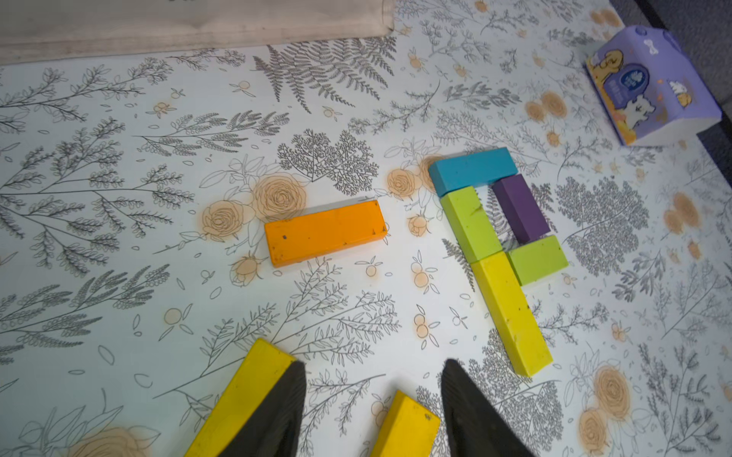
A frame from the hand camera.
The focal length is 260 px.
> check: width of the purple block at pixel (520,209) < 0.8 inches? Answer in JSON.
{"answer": false}
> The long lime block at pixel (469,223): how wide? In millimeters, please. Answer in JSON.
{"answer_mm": 33}
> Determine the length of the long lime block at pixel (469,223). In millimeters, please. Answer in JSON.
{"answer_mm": 60}
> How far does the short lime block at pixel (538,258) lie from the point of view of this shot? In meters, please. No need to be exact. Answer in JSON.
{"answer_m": 0.23}
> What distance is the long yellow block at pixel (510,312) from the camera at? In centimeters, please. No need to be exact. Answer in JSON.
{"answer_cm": 21}
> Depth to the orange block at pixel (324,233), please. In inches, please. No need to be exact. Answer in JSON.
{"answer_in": 7}
